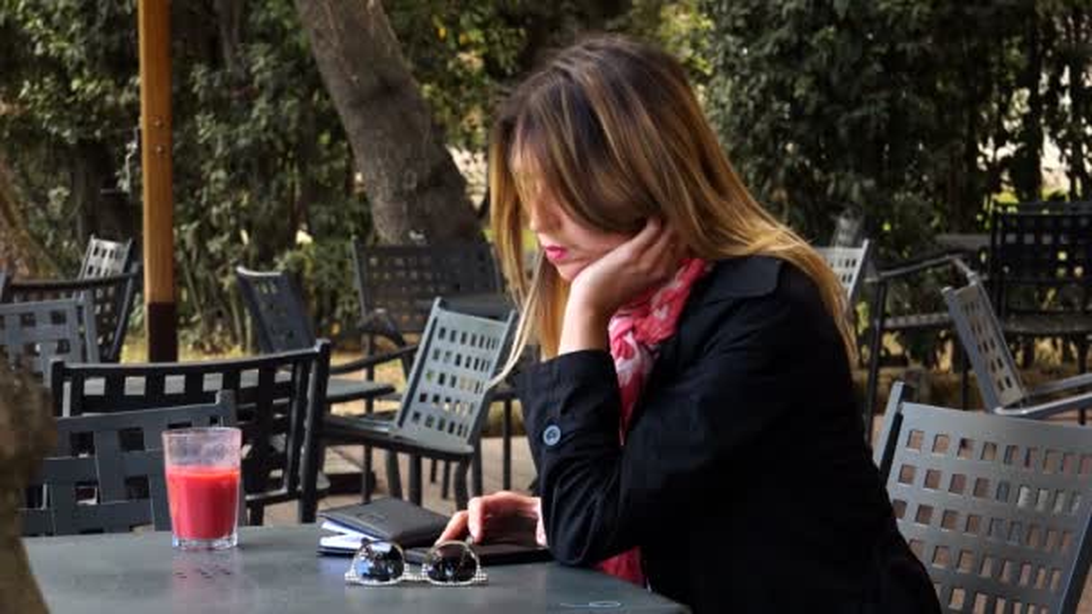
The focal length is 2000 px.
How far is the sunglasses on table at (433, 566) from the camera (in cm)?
244.5
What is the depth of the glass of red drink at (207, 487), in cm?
269.3
